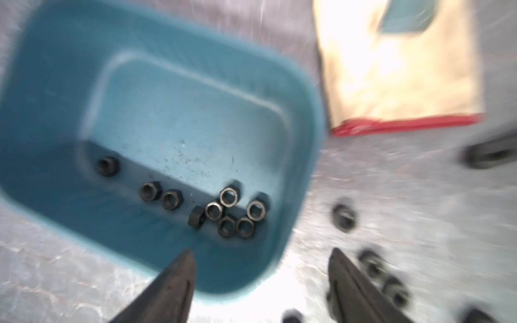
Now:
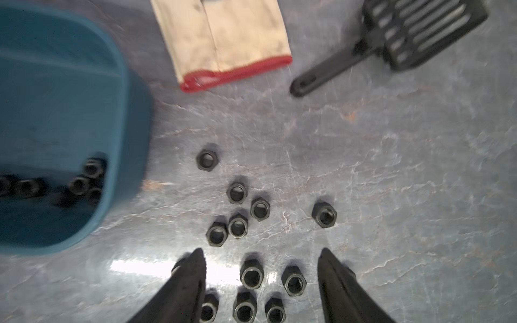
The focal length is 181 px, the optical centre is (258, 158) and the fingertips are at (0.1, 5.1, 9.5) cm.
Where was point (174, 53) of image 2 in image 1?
[335, 93]
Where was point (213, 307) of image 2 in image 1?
out of view
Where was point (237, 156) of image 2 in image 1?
[376, 220]
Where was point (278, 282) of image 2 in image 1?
out of view
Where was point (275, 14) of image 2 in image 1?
[463, 64]
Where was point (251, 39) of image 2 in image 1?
[427, 90]
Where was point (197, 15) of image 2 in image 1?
[368, 53]
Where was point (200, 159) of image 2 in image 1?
[339, 215]
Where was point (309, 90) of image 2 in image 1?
[497, 164]
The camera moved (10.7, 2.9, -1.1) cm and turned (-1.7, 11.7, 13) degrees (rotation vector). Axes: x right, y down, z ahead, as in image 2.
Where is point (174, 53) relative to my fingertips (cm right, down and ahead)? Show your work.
Match in image 1: (335, 93)
Lens distortion: small
Corrected for the turn = (335, 93) rotated by (1.7, -11.7, -13) degrees = (279, 80)
Disparity in x = 279 - 174 = 105 px
Pixels from centre = 279 - 258 = 21 px
Depth = (focal length * move right - pixels from centre * move ahead) / disparity = (181 * 10.7 - 21 * (-1.1)) / 105 = (1936.7 - (-23.1)) / 105 = 1959.8 / 105 = 18.7 cm
Right of the camera ≈ -8.7 cm
Down from the camera ≈ -10.1 cm
From the fingertips = (right, down, depth) - fingertips = (-8.7, -10.1, 18.7) - (0.1, 5.1, 9.5) = (-8.8, -15.2, 9.2) cm
Between the fingers? no
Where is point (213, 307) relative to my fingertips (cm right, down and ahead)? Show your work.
Match in image 1: out of view, so can't triangulate
Depth ≈ 18.6 cm
Right of the camera ≈ -4.6 cm
Down from the camera ≈ 14.3 cm
From the fingertips = (right, down, depth) - fingertips = (-4.6, 14.3, 18.6) - (0.1, 5.1, 9.5) = (-4.7, 9.2, 9.1) cm
Between the fingers? no
